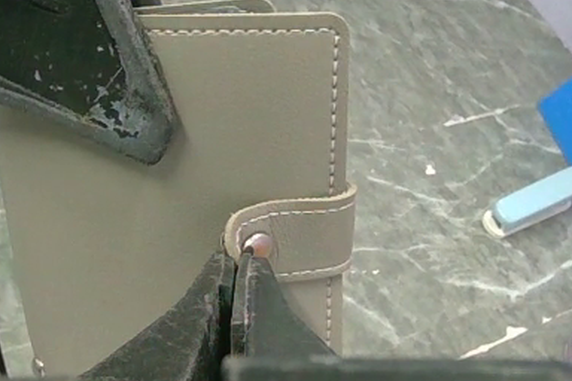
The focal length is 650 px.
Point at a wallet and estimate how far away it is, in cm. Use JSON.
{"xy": [121, 222], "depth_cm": 15.1}
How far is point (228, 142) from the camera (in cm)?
14.4
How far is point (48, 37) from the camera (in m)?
0.133
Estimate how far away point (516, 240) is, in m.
0.637
